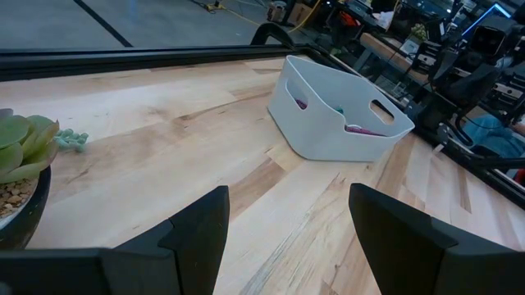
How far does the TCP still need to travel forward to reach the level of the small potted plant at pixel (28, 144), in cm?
approximately 2.9 centimetres
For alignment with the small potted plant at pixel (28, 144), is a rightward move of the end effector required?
no
